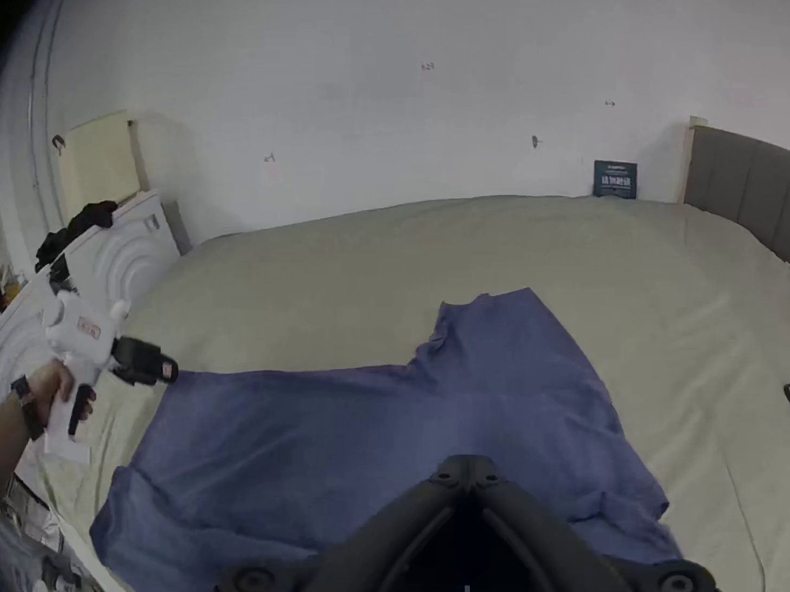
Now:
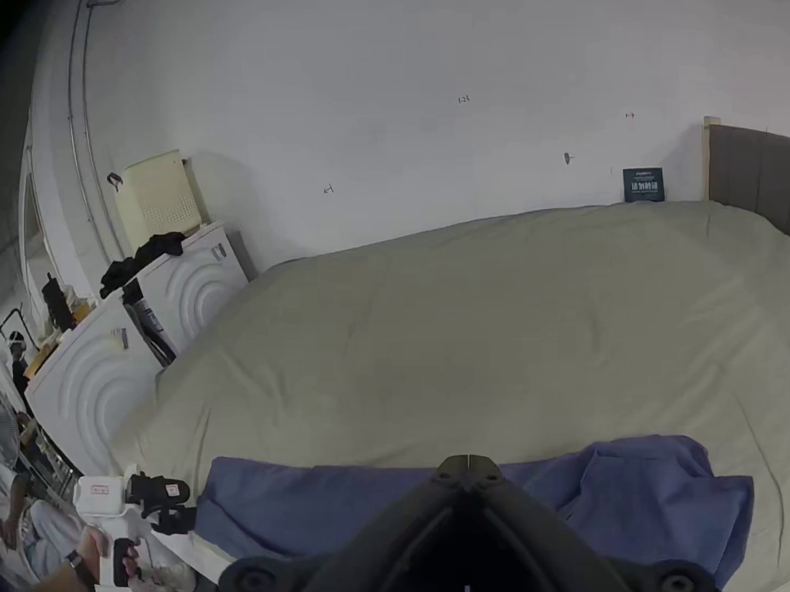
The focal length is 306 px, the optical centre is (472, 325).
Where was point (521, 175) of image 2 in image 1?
[481, 156]
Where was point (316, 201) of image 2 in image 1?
[257, 171]
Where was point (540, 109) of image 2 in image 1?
[512, 86]
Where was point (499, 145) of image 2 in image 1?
[460, 121]
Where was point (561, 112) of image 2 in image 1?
[534, 92]
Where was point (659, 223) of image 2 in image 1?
[632, 224]
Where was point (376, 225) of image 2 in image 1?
[317, 200]
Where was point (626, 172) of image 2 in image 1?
[597, 164]
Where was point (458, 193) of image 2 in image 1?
[410, 170]
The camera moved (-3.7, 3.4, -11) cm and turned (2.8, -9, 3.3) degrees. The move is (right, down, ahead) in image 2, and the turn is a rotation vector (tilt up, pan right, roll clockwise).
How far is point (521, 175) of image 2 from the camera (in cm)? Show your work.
Match in image 1: (481, 156)
Lens distortion: too large to triangulate
Depth by eye ≈ 106.2 cm
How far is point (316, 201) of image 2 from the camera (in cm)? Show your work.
Match in image 1: (257, 171)
Lens distortion: too large to triangulate
Depth by eye ≈ 116.8 cm
